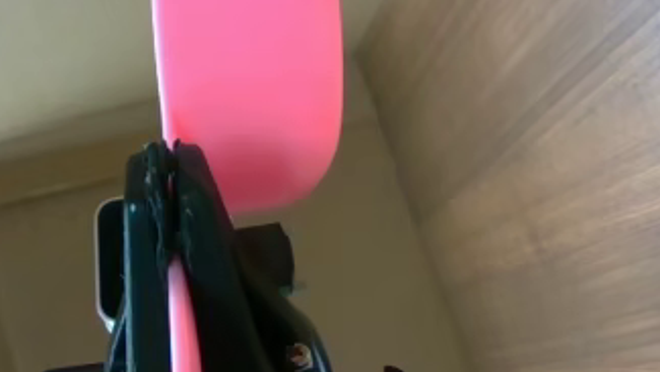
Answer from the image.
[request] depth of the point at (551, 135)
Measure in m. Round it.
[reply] 0.66
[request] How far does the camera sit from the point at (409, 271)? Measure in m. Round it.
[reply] 0.97
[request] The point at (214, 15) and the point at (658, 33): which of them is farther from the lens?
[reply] point at (658, 33)
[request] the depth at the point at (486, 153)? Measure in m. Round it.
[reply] 0.77
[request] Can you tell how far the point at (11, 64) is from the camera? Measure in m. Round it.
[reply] 0.69
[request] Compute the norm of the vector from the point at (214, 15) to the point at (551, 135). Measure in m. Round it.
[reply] 0.59
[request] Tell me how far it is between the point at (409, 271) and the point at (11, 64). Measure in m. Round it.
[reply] 0.60
